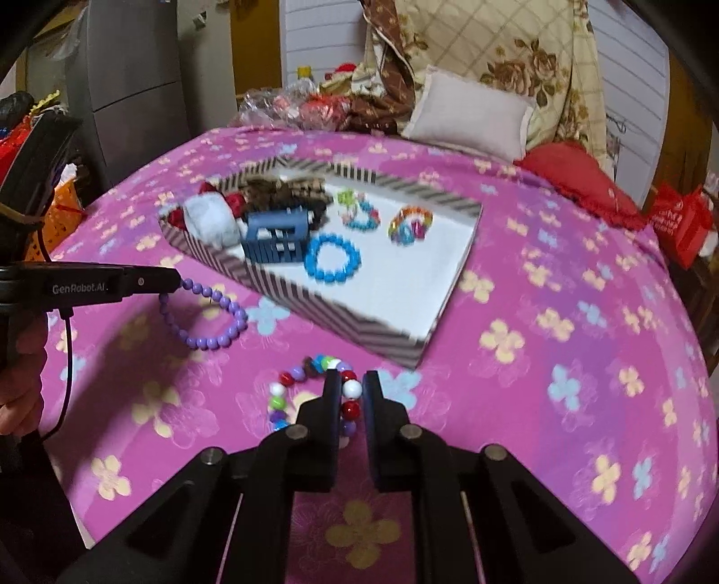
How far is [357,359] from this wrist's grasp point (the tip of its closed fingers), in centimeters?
6.0

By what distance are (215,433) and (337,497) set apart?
0.09 m

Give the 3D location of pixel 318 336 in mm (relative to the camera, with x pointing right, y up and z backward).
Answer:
(-21, -21, -202)

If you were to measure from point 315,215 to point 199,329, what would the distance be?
0.564 feet

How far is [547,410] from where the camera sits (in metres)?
0.15

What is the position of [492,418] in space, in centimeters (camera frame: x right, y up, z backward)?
(9.7, -7.4, -15.4)

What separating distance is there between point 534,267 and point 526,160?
23.22 inches

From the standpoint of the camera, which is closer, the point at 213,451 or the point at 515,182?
the point at 213,451

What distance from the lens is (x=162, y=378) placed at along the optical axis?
17.2 centimetres

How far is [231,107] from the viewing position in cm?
119.6

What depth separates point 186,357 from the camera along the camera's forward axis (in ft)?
0.61

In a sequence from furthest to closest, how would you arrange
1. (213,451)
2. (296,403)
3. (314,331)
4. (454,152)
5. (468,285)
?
(454,152) > (468,285) > (314,331) > (296,403) > (213,451)

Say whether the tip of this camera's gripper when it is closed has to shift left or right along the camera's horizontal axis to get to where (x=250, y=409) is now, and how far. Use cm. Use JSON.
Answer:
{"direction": "left", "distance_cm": 6.3}

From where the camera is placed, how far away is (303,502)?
0.12 metres

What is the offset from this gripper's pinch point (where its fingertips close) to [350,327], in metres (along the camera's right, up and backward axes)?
(0.001, 0.023, -0.054)

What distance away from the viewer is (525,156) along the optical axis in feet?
2.02

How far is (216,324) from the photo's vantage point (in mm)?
209

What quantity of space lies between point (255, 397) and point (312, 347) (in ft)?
0.18

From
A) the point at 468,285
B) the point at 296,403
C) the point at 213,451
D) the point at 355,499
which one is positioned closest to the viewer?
the point at 213,451

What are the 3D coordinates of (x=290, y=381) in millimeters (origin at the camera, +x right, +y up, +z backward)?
(-36, -48, -172)

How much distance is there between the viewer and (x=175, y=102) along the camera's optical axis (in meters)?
0.94

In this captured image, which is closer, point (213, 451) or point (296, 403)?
point (213, 451)

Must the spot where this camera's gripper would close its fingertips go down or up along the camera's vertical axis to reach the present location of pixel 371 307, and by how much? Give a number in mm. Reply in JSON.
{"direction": "up", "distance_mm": 37}

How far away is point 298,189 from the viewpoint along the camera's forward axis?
0.34 meters

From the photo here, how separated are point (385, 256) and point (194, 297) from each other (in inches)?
7.44

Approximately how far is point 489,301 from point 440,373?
0.10 m

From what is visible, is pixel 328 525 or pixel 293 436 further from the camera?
pixel 328 525
